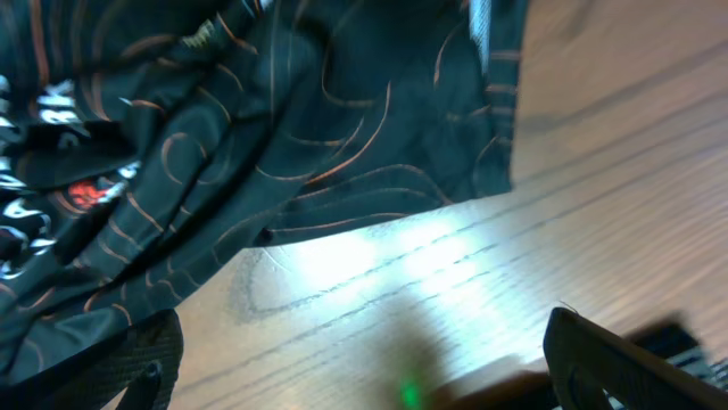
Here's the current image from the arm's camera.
pixel <41, 312> z distance from camera = 7.4 inches
which farther pixel <465, 38> or pixel <317, 350> = pixel <317, 350>
measured depth of pixel <327, 197> = 7.0 inches
